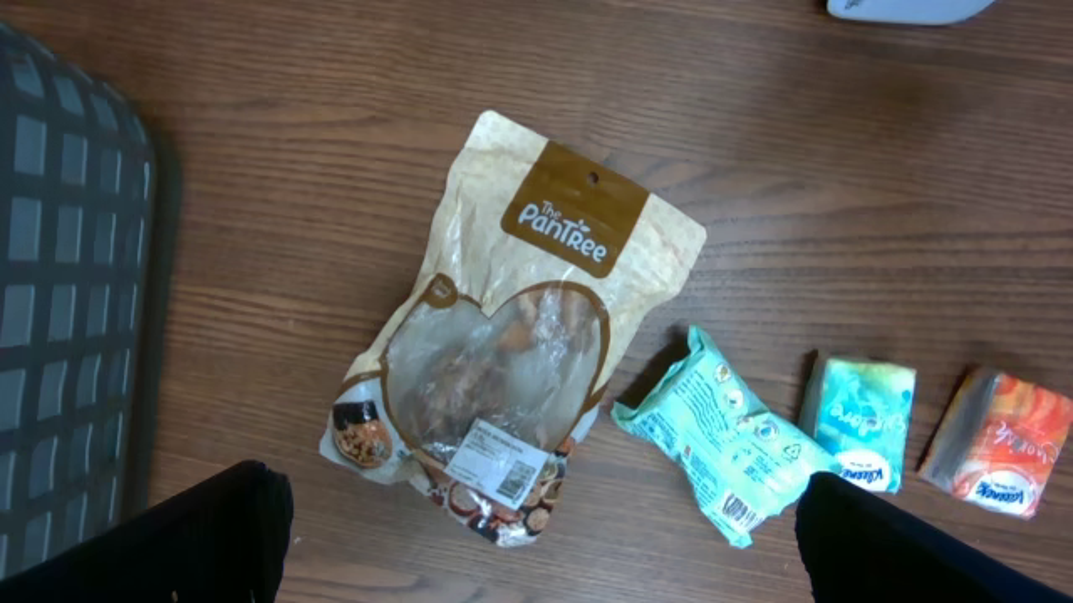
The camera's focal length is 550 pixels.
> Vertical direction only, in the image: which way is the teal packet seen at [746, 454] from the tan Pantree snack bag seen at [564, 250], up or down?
down
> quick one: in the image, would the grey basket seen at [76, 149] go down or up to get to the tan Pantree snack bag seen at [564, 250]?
down
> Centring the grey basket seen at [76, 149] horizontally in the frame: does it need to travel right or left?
right
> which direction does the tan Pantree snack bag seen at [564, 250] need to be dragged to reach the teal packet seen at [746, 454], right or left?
right
